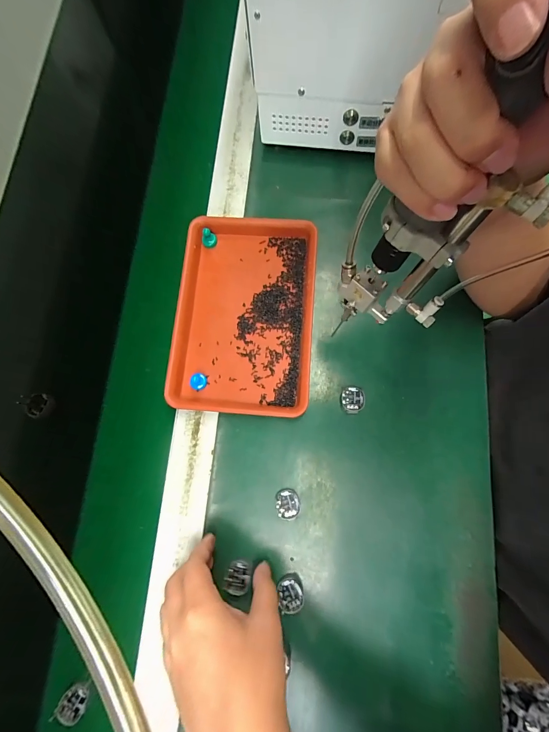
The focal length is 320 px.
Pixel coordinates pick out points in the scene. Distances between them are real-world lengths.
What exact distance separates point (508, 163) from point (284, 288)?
0.261 meters

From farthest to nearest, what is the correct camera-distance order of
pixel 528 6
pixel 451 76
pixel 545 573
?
1. pixel 545 573
2. pixel 451 76
3. pixel 528 6

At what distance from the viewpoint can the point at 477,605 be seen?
1.027 ft

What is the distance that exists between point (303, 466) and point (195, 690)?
0.627 feet

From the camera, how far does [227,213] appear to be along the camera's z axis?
420 millimetres

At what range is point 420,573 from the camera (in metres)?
0.324

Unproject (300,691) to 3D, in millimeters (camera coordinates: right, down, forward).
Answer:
(26, 321, 316)

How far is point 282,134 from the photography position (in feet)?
1.332

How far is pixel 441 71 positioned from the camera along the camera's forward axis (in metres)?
0.130

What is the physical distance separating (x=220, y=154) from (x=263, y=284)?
0.202 meters

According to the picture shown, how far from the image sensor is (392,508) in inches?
13.34

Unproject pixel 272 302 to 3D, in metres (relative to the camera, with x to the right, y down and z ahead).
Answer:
(-0.002, -0.076, 0.384)

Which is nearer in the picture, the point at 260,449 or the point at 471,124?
the point at 471,124

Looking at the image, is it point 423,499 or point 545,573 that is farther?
point 423,499

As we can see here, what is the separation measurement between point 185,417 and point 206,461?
0.180 feet

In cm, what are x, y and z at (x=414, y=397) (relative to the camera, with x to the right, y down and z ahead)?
(15.7, 3.6, 35.9)

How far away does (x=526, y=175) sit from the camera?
167 millimetres

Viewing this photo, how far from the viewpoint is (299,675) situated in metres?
0.322

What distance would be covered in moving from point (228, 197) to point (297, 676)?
0.549m

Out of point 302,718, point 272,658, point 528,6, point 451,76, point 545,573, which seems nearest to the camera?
point 528,6

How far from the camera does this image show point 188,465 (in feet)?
1.158

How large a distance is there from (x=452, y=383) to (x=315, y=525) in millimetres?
213

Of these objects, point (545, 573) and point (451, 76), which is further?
point (545, 573)
